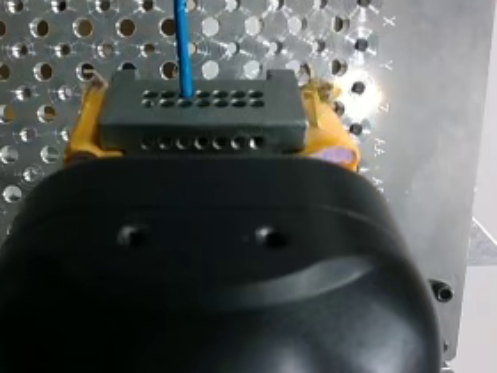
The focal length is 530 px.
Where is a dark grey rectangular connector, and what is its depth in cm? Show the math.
Location: (244, 116)
Opposite edges: (102, 112), (304, 112)
Size in the image = 304 - 102 = 202 px
Real size: about 4.7 cm
Depth = focal length * real size / size in the image = 530 * 4.7 / 202 = 12.3 cm
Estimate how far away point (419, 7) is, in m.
0.250
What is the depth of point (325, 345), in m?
0.068
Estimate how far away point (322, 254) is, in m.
0.074
